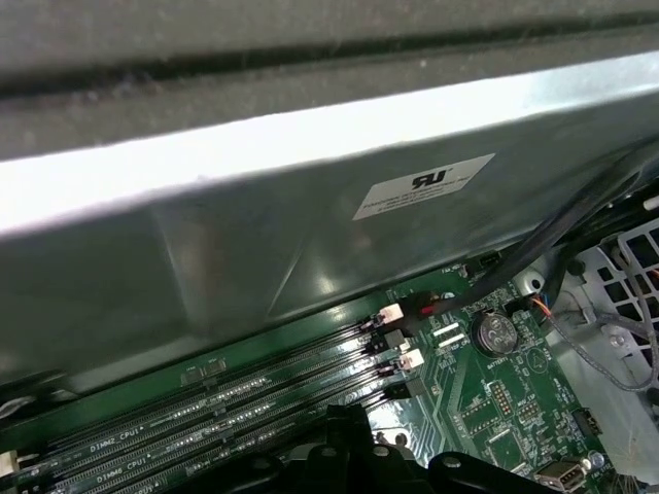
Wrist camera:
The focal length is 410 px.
Straight-line distance, point <323, 363> to point <438, 204>? Report lengths in centimeters.
Answer: 9.6
Straight-line distance, point <496, 195> to point <245, 346>? Report lengths in centimeters.
Answer: 11.3
Straight-line distance, point <307, 388> to point <280, 475>? Report lengths in centimeters.
Answer: 8.0
Identify the one closer to the camera: point <323, 363> or point <438, 204>.
Answer: point <438, 204>
Work out how far point <245, 346> is from the camera's viewpoint. Report lengths in centimeters.
Answer: 16.9
Please report the distance between the lens and point <442, 383>. Report lengths in centimeters.
Answer: 18.6
Find the distance between point <307, 388> and the camera. Report lengths in centimeters.
Answer: 16.9
Quick one: depth of point <496, 195>? Report lengths in centimeters.
Answer: 11.9
